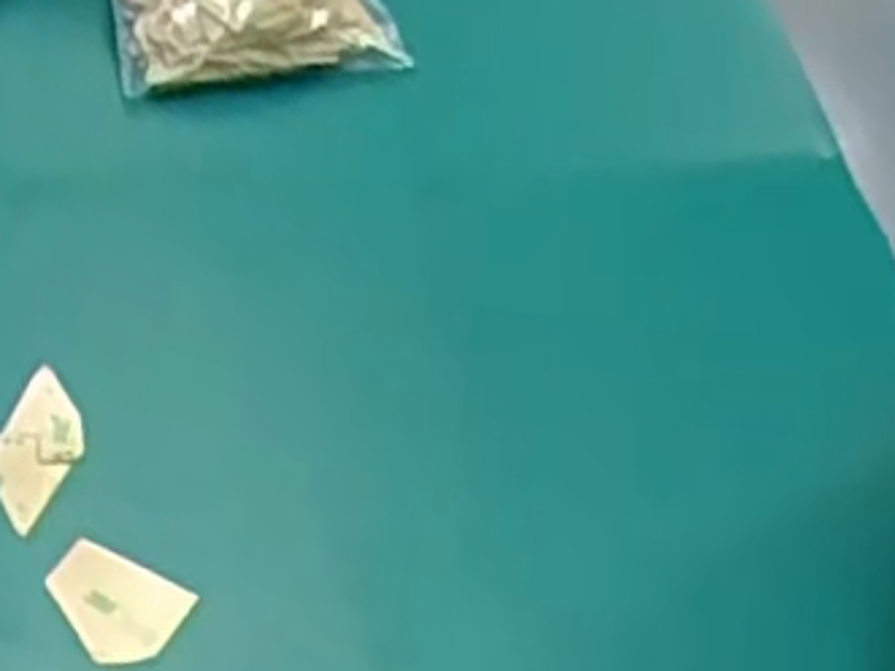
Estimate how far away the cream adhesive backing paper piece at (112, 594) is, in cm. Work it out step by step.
Edges: (47, 574), (169, 642)
Physical size ≈ 2.9 cm
Size in pixels = √((169 - 47)² + (642 - 574)²) = 140 px
Focal length ≈ 1700 px
Depth = focal length · physical size / size in pixels = 1700 · 2.9 / 140 = 35.2 cm
